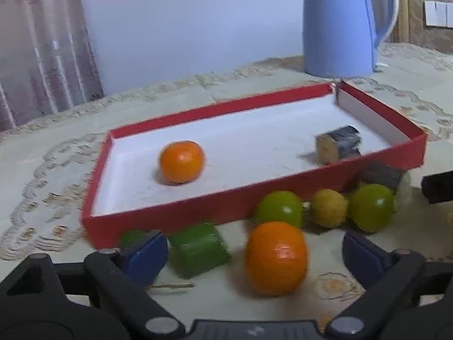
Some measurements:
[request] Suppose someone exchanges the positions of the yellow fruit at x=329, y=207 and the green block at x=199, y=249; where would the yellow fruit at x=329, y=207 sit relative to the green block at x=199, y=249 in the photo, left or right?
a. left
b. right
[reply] a
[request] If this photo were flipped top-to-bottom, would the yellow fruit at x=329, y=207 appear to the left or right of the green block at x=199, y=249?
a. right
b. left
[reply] a
